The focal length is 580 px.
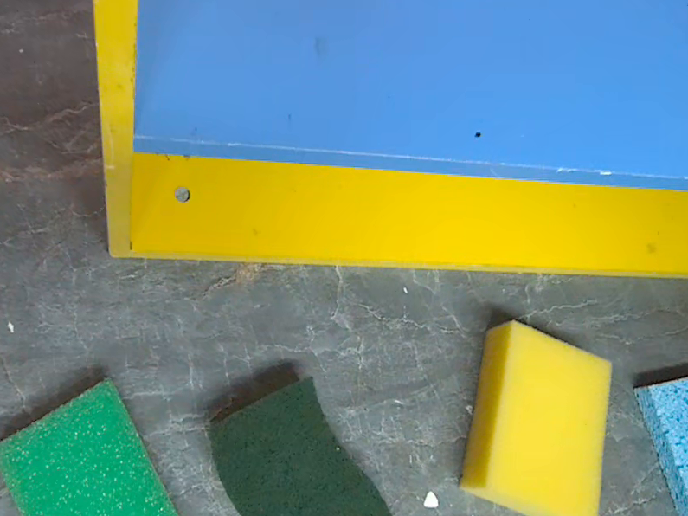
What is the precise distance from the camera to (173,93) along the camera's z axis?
0.23m

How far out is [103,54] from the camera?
0.17m

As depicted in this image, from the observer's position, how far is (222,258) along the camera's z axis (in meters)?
0.36

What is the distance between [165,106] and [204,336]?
6.26 inches

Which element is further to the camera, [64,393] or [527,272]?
[527,272]

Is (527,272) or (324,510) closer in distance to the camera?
(324,510)

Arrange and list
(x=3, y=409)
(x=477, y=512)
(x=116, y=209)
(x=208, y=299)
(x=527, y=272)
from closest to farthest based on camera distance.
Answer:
(x=116, y=209) < (x=3, y=409) < (x=208, y=299) < (x=477, y=512) < (x=527, y=272)

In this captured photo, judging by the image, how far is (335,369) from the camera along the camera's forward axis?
0.37m

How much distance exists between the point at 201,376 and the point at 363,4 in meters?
0.21

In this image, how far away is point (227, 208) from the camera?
361 mm

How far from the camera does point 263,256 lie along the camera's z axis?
0.36m

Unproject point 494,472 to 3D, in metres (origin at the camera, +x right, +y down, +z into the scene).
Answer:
(0.081, 0.113, 0.355)

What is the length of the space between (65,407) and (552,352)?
29.1cm

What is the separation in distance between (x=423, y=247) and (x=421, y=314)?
4.2cm

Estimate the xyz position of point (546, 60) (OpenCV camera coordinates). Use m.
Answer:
(0.093, -0.088, 0.300)

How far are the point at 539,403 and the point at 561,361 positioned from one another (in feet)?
0.10

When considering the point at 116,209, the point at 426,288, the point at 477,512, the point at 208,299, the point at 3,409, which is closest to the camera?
the point at 116,209

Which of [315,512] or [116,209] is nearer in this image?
[116,209]

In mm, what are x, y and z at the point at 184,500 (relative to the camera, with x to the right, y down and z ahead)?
(-90, 126, 316)

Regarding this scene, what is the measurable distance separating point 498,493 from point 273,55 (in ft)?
0.84

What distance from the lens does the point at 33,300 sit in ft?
1.03

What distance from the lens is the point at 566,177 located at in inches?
11.40

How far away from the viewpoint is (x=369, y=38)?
0.27 metres
